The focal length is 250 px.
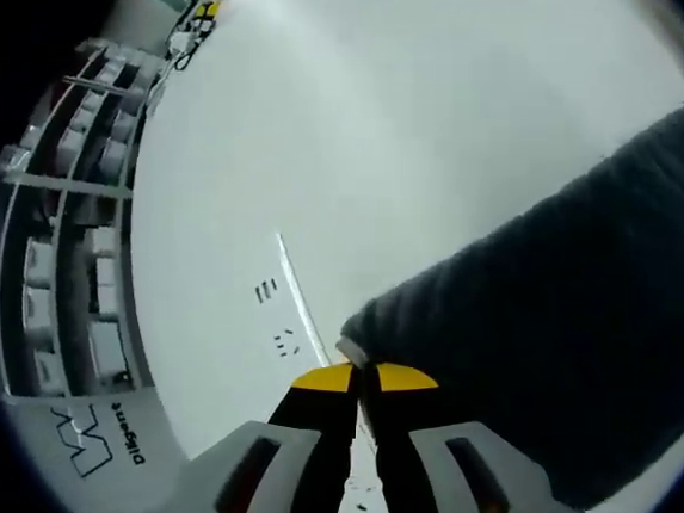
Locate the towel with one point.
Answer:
(572,323)

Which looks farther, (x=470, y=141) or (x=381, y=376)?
(x=470, y=141)

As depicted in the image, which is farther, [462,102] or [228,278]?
[228,278]

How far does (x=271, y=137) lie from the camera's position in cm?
19.2

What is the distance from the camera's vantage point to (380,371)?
0.091 m

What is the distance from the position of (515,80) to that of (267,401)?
29.1cm

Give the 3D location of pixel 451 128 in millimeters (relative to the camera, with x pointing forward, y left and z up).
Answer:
(113, -57, 68)

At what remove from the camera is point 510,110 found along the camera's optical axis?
0.310ft

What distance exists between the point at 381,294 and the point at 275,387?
4.85 inches

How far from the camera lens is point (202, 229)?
25.1cm

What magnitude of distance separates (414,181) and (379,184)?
2.1cm

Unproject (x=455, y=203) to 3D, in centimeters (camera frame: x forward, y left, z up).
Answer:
(11.3, -5.5, 2.6)

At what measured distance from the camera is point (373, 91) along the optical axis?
0.140 meters

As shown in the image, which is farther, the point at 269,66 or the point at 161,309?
the point at 161,309

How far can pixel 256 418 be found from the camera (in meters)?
0.198

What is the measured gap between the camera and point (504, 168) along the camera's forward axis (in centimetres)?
9.9

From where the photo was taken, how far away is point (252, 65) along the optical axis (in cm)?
23.2

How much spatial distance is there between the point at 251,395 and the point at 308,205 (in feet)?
0.584
